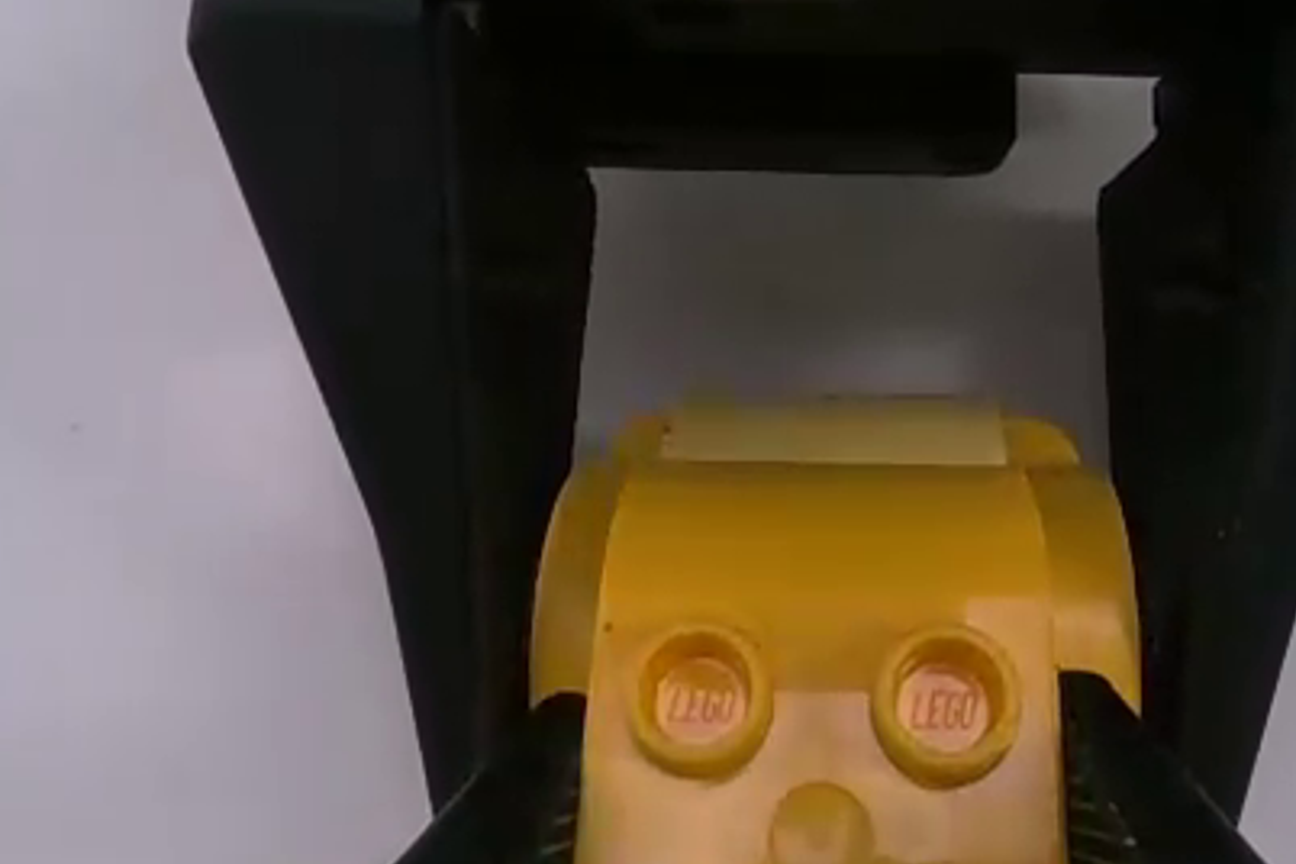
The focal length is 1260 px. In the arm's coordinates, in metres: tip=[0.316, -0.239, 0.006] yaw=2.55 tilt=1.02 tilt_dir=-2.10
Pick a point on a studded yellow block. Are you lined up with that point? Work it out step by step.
Studded yellow block: at (820, 610)
Spot straight below the gripper: (820, 755)
Gap right in the image ≈ 0.001 m
Gap up in the image ≈ 0.007 m
Image right, in the arm's axes = (cos(yaw), sin(yaw)) = (cos(2.55), sin(2.55)) = (-0.830, 0.558)
Image up, in the arm's axes = (-sin(yaw), cos(yaw)) = (-0.558, -0.830)
Move = gap right * image right + gap up * image up = 0.001 * (-0.830, 0.558) + 0.007 * (-0.558, -0.830) = (-0.005, -0.005) m
Target = tip + move = (0.316, -0.239) + (-0.005, -0.005) = (0.311, -0.244) m
Length of the move = sqrt((-0.005)^2 + (-0.005)^2) = 0.007 m
Lined up (within 0.02 m)? 0.007 < 0.02, so yes
